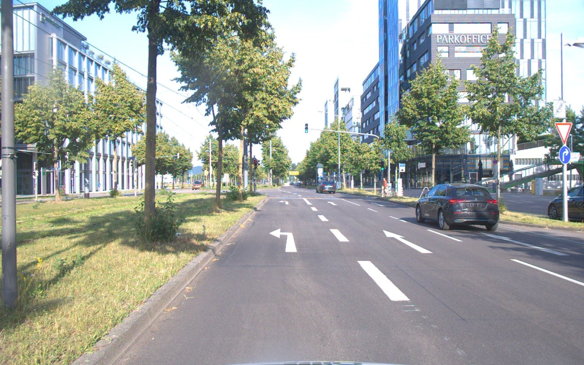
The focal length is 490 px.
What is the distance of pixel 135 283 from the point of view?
20.7 feet

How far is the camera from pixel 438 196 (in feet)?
53.5

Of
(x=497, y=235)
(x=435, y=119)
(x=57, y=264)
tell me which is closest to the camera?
(x=57, y=264)

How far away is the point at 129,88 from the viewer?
3808cm

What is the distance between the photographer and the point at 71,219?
18015mm

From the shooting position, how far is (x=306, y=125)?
44.0m

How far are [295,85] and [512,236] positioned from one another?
19.4 meters

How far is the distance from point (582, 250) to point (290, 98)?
22049mm

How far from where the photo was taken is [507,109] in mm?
20051

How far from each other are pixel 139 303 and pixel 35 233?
31.8ft

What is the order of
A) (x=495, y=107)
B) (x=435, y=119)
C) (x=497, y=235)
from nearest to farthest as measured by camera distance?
(x=497, y=235)
(x=495, y=107)
(x=435, y=119)

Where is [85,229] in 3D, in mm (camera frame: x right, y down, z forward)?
(-6162, 1396, 14357)

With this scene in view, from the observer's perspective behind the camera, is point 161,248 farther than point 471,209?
No

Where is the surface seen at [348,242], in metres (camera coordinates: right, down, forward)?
(1.28, 1.49, 12.14)

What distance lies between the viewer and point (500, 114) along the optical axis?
19994 mm

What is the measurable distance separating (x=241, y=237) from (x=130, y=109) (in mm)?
29360

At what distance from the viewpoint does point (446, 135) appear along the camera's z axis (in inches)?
1132

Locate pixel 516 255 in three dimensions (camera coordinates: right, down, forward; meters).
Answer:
(4.58, 1.52, 10.25)

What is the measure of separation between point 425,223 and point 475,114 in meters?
4.87

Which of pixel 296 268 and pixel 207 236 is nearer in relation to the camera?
pixel 296 268

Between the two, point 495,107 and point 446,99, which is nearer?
point 495,107

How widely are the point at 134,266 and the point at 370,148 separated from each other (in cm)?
4369

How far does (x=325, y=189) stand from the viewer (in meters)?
56.1
